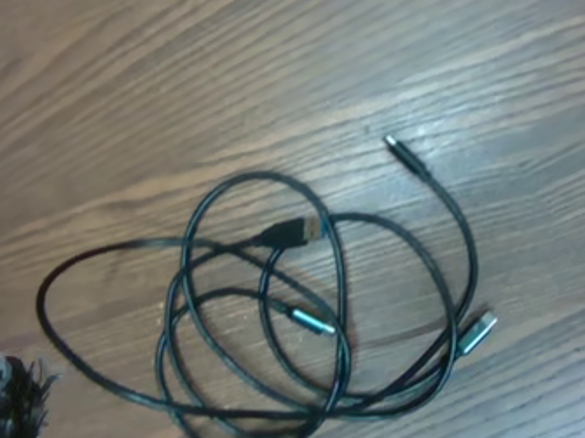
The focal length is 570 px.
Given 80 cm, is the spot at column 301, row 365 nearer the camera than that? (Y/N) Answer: Y
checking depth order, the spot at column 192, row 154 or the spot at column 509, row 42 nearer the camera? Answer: the spot at column 509, row 42
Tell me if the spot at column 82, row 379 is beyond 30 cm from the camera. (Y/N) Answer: Y
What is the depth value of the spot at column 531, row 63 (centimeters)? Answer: 33 cm
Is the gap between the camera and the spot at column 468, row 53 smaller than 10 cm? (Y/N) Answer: N
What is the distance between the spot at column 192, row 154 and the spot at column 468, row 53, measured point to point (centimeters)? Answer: 19 cm
